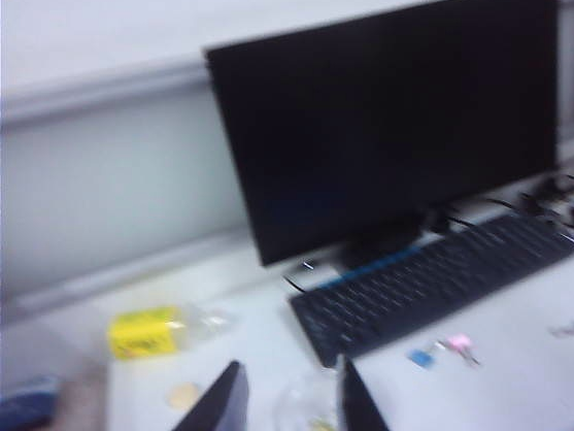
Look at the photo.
the bottle at x=166, y=328 width (mm) = 64
the bottle at x=166, y=328 measured length (mm) = 157
